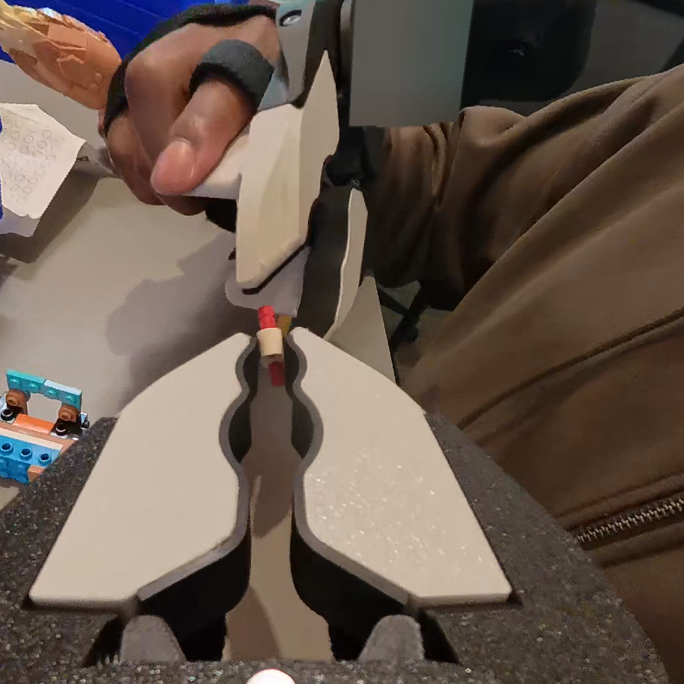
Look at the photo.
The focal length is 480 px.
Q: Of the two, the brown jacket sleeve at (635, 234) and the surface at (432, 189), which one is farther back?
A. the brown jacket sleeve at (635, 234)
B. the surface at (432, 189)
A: B
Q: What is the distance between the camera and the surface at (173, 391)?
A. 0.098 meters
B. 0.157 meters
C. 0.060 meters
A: A
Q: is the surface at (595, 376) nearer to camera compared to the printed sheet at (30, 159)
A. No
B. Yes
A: B
